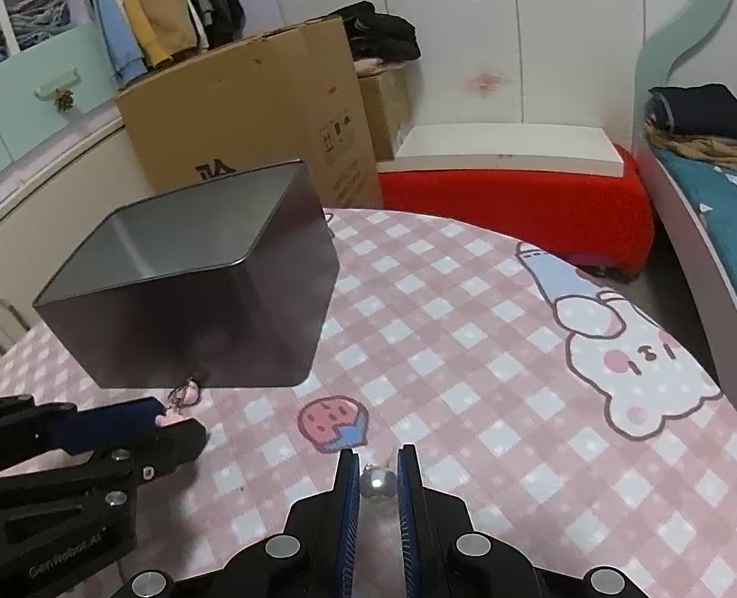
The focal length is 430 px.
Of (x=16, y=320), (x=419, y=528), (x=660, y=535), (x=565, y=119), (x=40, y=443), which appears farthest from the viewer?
(x=565, y=119)

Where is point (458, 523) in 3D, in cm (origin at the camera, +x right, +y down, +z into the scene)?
(1.9, 4.8, 8.2)

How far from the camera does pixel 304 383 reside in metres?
0.190

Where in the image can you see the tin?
(188, 289)

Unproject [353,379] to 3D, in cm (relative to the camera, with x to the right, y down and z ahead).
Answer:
(-0.7, 3.5, 18.6)

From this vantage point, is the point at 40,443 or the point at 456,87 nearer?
the point at 40,443

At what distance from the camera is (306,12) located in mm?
1207

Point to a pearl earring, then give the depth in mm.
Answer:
[377, 482], 118 mm

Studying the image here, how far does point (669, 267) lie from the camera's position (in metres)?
1.204

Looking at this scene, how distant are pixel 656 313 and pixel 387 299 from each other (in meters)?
1.198

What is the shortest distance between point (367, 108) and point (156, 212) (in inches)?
38.38

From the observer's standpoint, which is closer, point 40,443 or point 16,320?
point 40,443

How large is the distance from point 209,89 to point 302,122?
0.649ft

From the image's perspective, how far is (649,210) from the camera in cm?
100.8

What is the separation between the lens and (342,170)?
91.4cm

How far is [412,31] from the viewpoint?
3.617 ft

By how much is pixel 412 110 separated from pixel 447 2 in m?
0.416

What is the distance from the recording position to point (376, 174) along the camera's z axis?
1109mm

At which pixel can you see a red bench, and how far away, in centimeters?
(522, 192), 109.4 centimeters

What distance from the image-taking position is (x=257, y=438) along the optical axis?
172 millimetres
